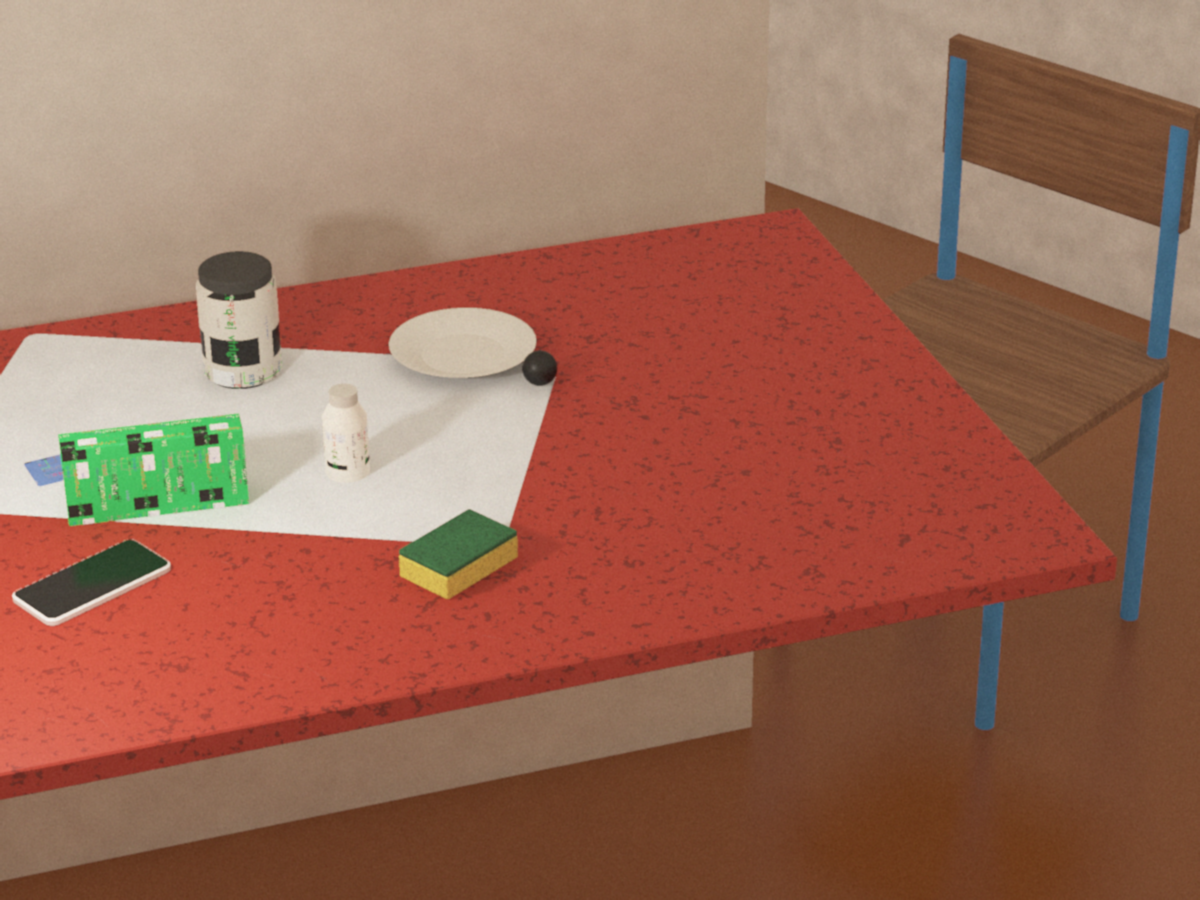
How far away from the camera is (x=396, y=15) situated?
3382mm

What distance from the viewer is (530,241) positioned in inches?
141.42

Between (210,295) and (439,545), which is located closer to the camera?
(439,545)

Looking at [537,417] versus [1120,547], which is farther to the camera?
[1120,547]

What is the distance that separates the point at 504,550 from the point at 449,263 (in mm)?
681

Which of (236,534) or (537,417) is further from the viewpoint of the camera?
(537,417)

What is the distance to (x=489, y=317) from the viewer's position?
10.646 feet

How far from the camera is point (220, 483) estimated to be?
114.23 inches

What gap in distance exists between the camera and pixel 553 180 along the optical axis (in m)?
3.560

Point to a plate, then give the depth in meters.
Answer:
(462, 342), 3.216 meters

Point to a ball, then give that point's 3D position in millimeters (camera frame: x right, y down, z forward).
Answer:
[539, 368], at (-67, -90, 3110)

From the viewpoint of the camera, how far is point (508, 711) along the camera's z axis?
394.7 centimetres

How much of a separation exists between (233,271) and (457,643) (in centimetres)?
60.6

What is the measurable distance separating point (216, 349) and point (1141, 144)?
1.514m

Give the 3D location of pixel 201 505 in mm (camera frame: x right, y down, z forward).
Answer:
(-412, 57, 2909)

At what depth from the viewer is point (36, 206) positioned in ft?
11.003

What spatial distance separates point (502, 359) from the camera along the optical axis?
3.180 meters

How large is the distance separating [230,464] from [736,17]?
101.1 cm

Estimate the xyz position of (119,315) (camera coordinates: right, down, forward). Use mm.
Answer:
(-562, -157, 3289)
